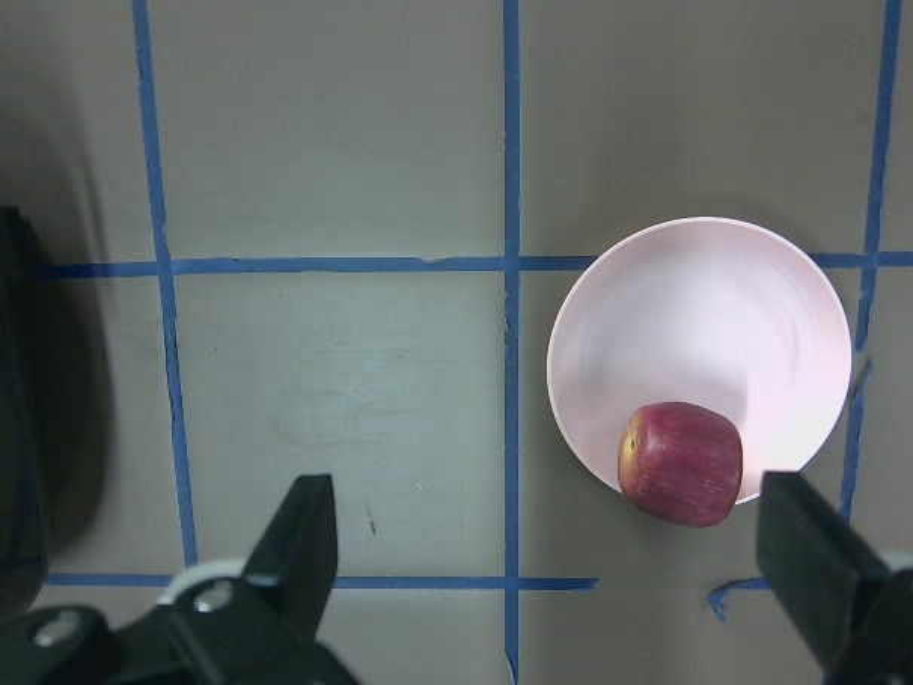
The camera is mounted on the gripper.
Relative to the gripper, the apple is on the right.
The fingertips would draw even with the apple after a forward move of 0.250 m.
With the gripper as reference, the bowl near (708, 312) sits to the right.
